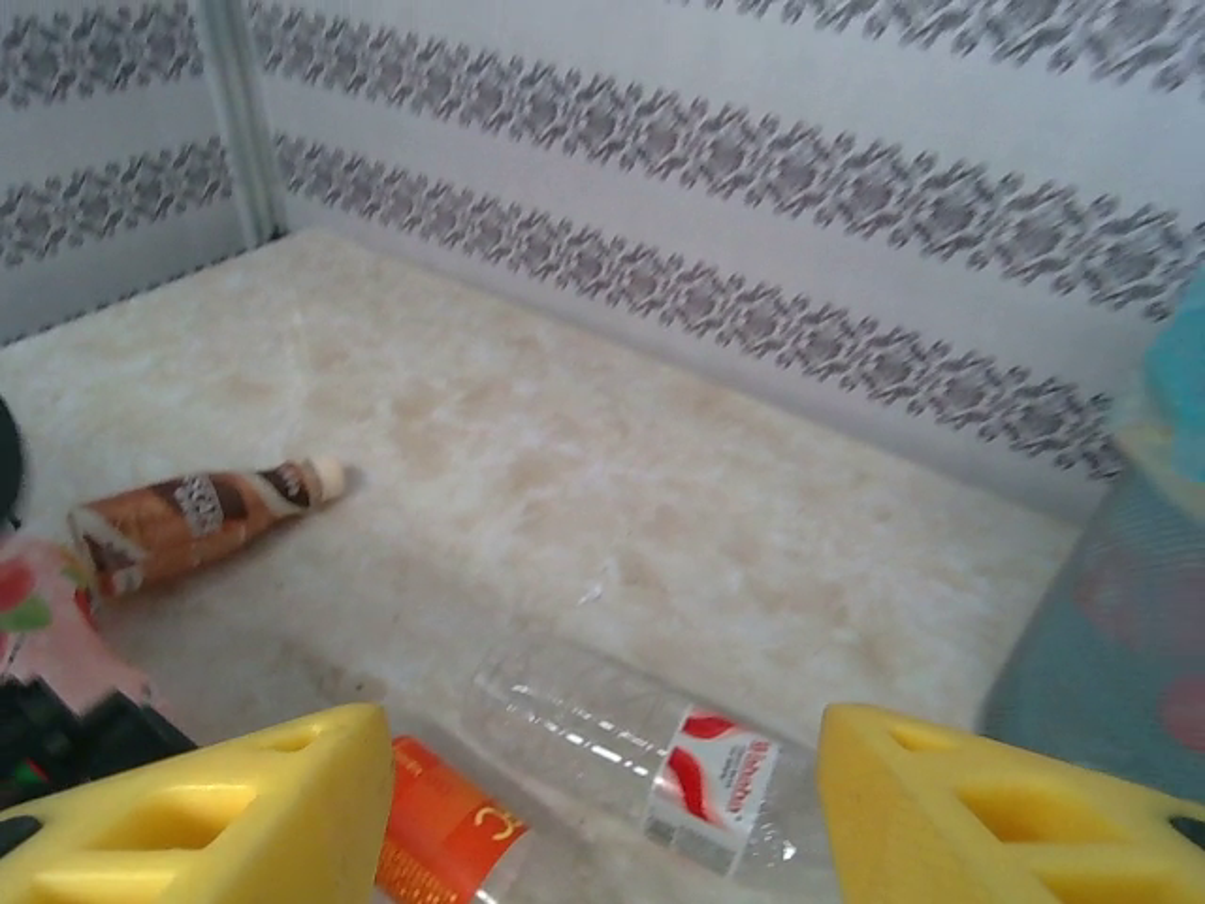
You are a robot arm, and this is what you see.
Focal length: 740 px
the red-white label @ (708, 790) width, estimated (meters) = 0.049
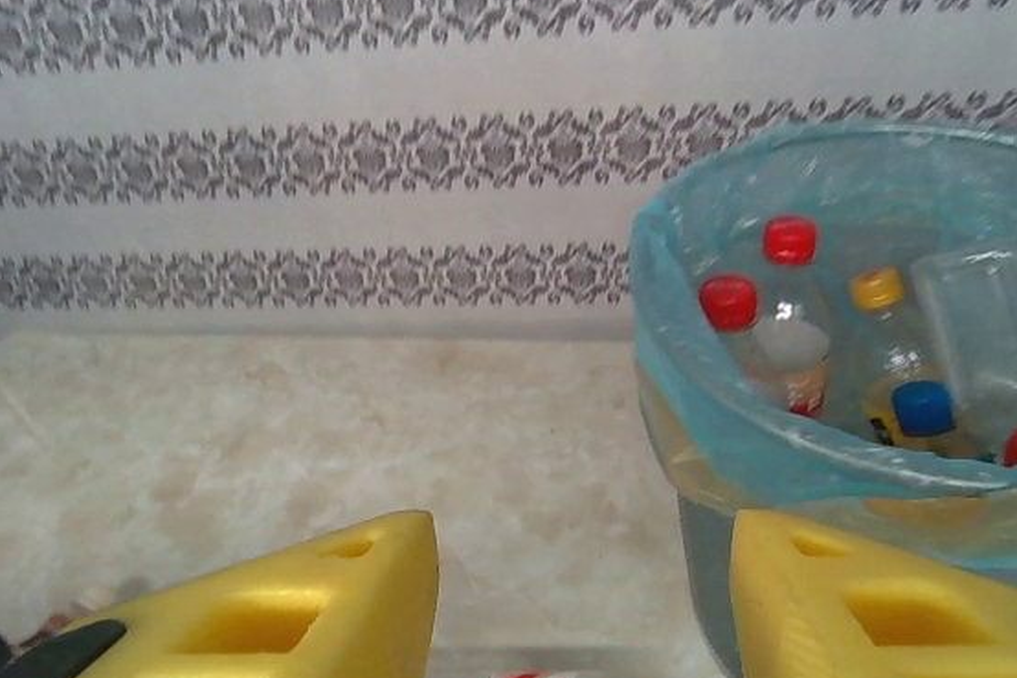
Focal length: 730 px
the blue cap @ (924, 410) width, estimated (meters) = 0.030
